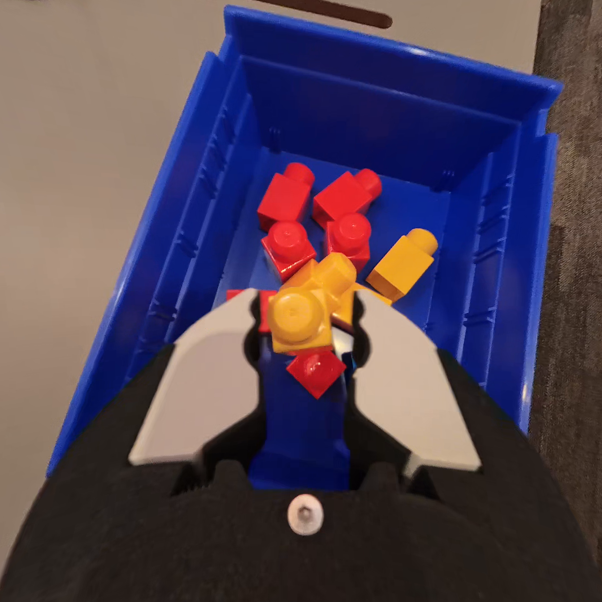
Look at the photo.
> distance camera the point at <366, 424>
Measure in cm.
6.7 cm
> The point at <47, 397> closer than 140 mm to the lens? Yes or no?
no
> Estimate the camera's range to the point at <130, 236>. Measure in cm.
26.7 cm
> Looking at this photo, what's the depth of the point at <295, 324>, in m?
0.117 m
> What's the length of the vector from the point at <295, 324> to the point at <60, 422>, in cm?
23.8 cm
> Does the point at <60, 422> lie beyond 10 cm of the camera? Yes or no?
yes
